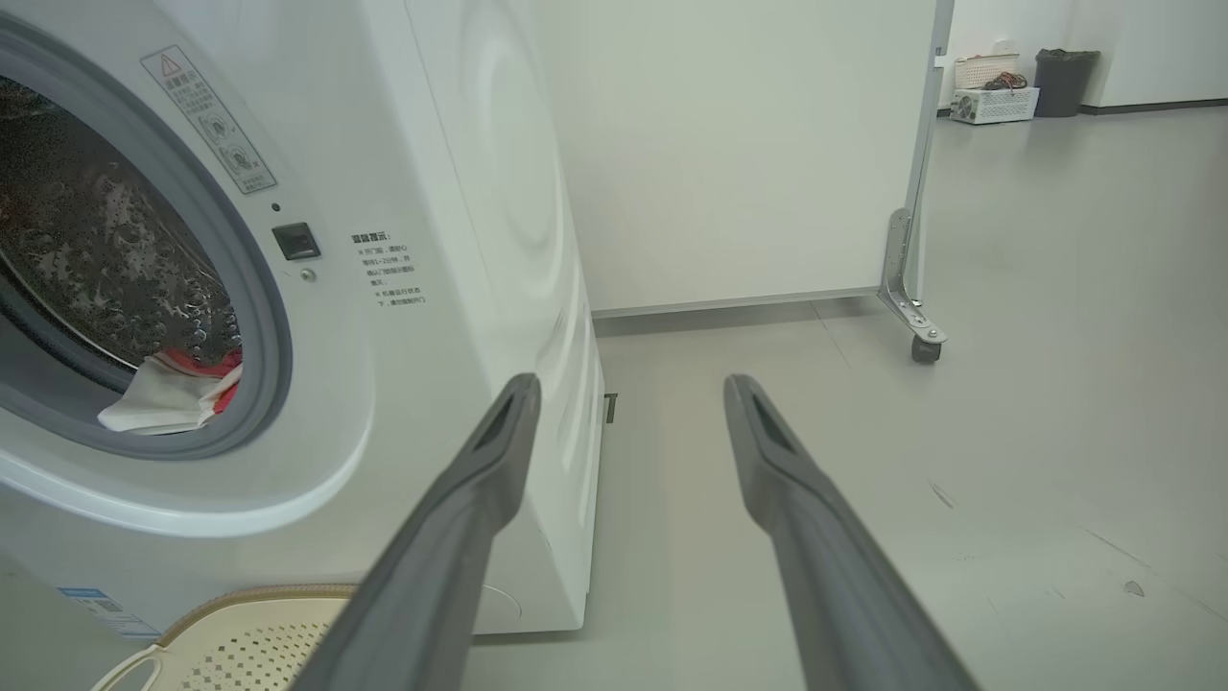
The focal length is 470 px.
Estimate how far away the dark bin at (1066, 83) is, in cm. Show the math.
Physical size: about 29.9 cm
Edges: (1034, 82), (1087, 84)
Size in the image = sqrt((1087 - 1034)^2 + (84 - 82)^2) = 53 px
Depth = focal length * physical size / size in the image = 470 * 29.9 / 53 = 265.2 cm
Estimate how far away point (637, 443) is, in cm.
76.6
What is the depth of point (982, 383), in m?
0.758
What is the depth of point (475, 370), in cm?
30.4
